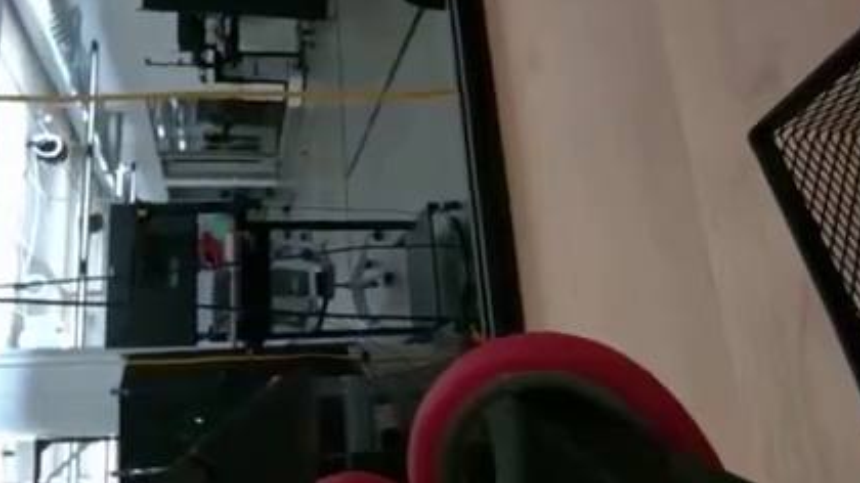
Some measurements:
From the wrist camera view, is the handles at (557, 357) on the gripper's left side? No.
